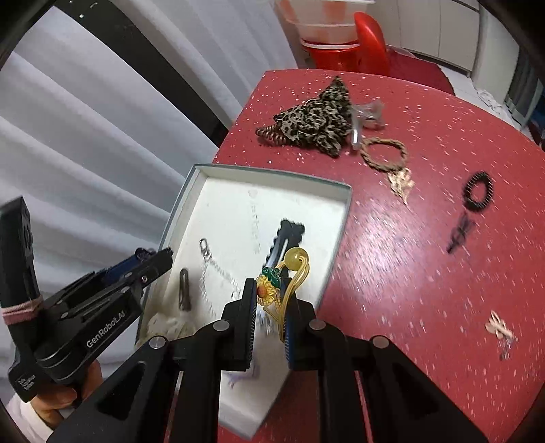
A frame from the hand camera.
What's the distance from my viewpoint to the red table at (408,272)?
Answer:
Approx. 17 cm
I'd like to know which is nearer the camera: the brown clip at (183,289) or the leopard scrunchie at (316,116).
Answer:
The leopard scrunchie
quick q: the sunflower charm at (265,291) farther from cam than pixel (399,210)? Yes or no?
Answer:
No
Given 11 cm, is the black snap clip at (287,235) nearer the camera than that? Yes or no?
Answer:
No
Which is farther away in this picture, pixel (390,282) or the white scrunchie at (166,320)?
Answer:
The white scrunchie at (166,320)
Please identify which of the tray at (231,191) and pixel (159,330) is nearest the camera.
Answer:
Pixel (159,330)
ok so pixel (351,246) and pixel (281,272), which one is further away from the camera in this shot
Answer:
Pixel (351,246)
